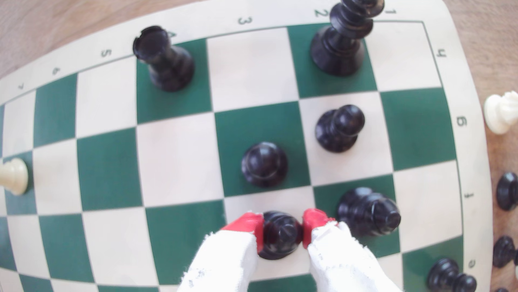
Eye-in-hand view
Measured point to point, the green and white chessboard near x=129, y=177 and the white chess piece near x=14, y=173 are 3.1 inches apart.
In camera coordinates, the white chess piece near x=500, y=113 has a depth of 5.2 inches.
